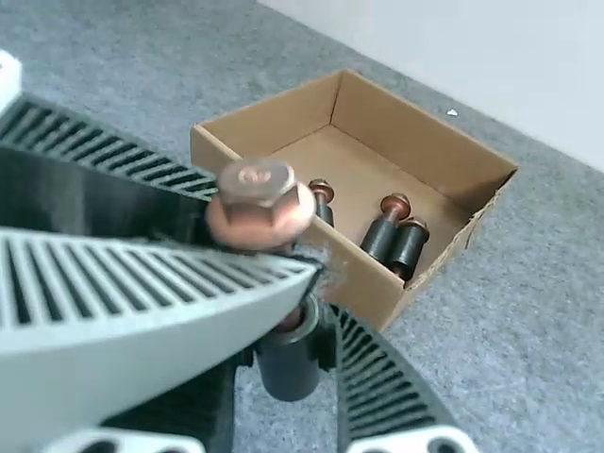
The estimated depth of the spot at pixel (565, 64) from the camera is 37 centimeters.
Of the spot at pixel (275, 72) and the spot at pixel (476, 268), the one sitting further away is the spot at pixel (275, 72).
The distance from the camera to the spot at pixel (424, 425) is 8 centimeters.
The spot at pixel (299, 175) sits 31 centimeters from the camera.
